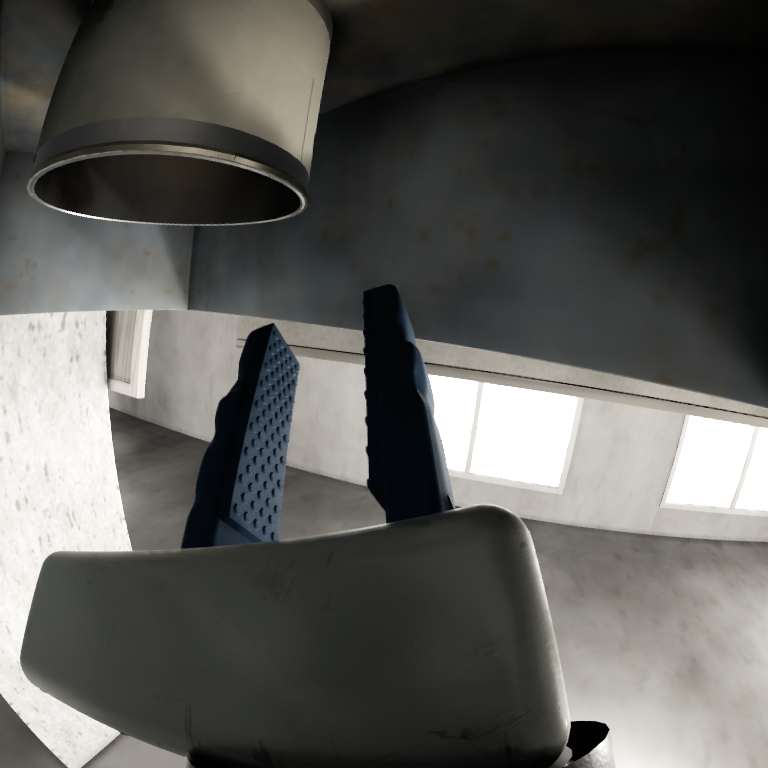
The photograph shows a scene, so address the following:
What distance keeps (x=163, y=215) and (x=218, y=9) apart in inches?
4.22

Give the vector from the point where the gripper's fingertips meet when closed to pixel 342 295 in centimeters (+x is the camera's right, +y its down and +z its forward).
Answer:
(-1.5, -1.8, 4.5)

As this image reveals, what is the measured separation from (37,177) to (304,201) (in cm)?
8.7

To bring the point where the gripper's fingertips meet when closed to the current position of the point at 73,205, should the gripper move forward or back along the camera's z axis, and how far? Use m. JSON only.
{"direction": "back", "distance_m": 0.027}

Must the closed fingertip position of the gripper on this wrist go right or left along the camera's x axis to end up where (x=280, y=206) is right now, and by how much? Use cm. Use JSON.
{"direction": "left", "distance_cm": 3.8}

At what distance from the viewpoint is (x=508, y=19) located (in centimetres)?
8.7

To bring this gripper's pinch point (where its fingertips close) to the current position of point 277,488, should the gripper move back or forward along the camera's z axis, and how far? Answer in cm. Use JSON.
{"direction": "back", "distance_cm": 3.0}

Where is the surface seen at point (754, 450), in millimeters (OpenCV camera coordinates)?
(3821, 686, 2663)

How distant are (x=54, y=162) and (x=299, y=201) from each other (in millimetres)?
85

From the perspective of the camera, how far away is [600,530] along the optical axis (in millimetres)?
3025

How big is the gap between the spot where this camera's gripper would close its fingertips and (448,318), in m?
0.03

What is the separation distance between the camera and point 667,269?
0.09m

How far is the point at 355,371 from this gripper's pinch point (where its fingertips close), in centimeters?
345.3

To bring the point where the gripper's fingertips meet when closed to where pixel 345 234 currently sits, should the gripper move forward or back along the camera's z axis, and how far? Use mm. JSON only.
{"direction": "forward", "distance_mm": 40}

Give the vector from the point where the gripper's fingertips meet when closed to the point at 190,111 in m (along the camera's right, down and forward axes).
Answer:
(-0.041, -0.041, -0.067)

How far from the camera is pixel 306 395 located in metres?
3.79

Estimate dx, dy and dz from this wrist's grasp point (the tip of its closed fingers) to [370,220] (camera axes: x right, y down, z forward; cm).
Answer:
(-0.2, -5.0, 3.0)

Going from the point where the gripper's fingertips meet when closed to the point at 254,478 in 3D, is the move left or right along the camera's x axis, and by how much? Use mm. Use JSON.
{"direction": "left", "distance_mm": 29}

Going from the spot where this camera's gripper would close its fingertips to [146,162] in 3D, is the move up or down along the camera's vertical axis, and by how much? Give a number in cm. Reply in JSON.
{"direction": "up", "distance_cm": 7.8}

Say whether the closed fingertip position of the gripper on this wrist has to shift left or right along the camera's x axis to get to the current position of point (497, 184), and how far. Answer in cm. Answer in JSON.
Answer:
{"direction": "right", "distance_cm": 4.6}
